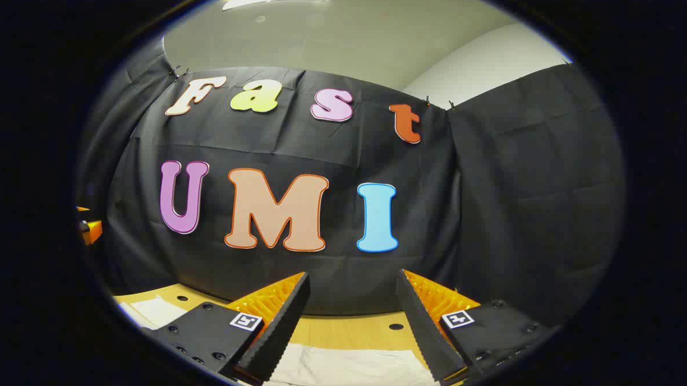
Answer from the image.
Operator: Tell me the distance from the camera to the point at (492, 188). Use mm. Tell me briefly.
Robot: The camera is separated from the point at (492, 188) by 692mm.
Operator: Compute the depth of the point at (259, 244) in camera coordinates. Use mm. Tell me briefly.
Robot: The point at (259, 244) appears at a camera distance of 541mm.
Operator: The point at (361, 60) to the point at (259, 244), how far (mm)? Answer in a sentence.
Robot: The estimated distance from the point at (259, 244) to the point at (361, 60) is 2228mm.
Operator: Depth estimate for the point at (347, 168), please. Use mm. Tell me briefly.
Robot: The depth of the point at (347, 168) is 684mm.
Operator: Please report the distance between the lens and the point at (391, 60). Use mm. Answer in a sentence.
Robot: The distance between the camera and the point at (391, 60) comes out to 1517mm.
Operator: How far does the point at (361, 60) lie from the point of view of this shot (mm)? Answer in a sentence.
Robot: The point at (361, 60) has a depth from the camera of 1584mm.
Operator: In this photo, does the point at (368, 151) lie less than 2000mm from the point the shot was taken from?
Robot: Yes.
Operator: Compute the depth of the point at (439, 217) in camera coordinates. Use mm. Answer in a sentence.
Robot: The estimated depth of the point at (439, 217) from the camera is 776mm.
